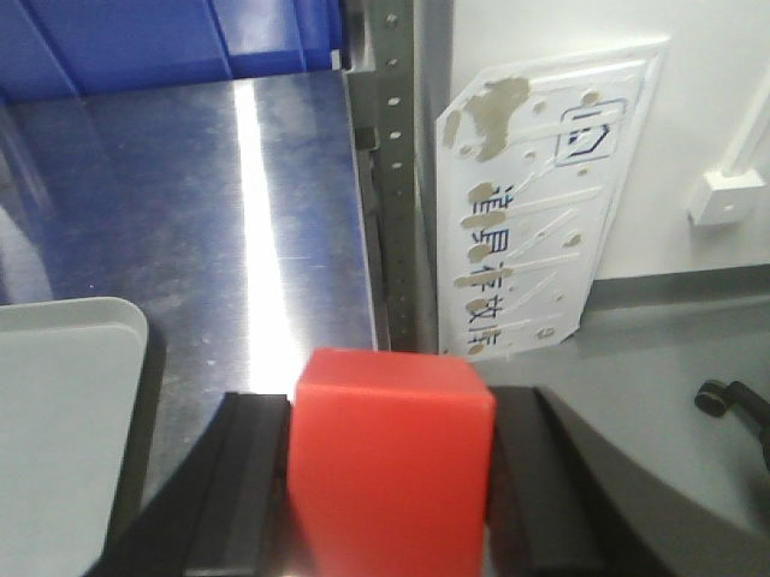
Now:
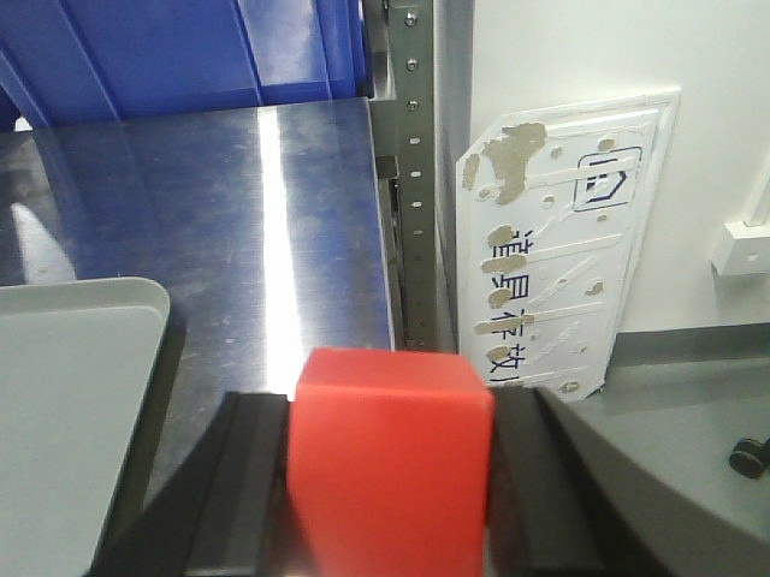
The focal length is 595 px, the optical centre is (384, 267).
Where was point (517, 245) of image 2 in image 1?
[498, 201]
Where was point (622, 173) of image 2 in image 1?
[605, 127]
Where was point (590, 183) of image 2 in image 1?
[572, 137]
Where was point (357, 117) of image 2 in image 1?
[335, 94]
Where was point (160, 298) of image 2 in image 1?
[136, 318]
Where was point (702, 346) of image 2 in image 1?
[674, 290]
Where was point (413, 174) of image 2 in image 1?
[393, 136]
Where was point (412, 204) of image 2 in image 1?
[392, 166]
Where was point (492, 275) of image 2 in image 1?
[472, 231]
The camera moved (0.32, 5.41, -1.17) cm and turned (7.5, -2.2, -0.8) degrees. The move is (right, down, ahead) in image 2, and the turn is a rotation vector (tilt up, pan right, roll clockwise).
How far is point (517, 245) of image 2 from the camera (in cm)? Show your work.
Same point in image 1: (498, 201)
Lens distortion: small
With the camera's turn undone = (498, 201) rotated by (-7.5, 2.2, 0.8) degrees = (522, 281)
Shift in y = 281 − 245 = 36 px
Pixels from centre = 281 − 267 = 14 px
Depth = (focal length × move down − pixels from centre × move ahead) / shift = (595 × 5.41 − 14 × (-1.17)) / 36 = (3218.95 − (-16.38)) / 36 = 3235.33 / 36 = 89.9 cm
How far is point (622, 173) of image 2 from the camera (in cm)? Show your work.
Same point in image 1: (605, 127)
Lens distortion: small
With the camera's turn undone = (605, 127) rotated by (-7.5, 2.2, 0.8) degrees = (628, 209)
Shift in y = 209 − 173 = 36 px
Pixels from centre = 209 − 267 = -58 px
Depth = (focal length × move down − pixels from centre × move ahead) / shift = (595 × 5.41 − (-58) × (-1.17)) / 36 = (3218.95 − 67.86) / 36 = 3151.09 / 36 = 87.5 cm
